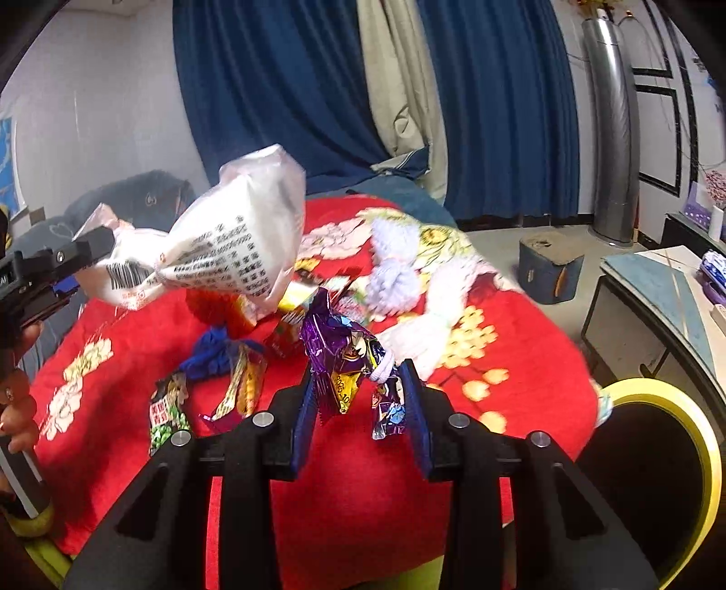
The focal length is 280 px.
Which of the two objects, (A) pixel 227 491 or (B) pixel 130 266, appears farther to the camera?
(B) pixel 130 266

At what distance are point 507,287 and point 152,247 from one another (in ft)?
0.971

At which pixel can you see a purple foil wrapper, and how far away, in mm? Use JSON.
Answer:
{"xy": [342, 359], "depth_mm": 100}

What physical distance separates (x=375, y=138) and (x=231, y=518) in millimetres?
1746

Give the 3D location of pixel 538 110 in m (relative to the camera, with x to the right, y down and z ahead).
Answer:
(1.218, -1.293, 1.288)

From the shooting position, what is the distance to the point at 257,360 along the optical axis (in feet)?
0.675

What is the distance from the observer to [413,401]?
89mm

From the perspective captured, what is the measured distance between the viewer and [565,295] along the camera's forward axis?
1033 mm

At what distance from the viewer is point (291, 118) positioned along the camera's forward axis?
1412 millimetres

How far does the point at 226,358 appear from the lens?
20.8 cm

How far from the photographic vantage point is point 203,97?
46.31 inches

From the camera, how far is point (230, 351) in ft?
0.648

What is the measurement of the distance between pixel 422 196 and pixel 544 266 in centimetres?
60.8

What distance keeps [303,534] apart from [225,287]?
141 mm

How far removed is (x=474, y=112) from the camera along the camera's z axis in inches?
53.76

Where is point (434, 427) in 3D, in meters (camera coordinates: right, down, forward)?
(0.022, 0.039, 0.075)

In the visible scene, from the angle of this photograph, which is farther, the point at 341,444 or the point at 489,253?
the point at 489,253

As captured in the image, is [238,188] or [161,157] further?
[161,157]

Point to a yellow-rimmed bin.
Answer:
[671,409]
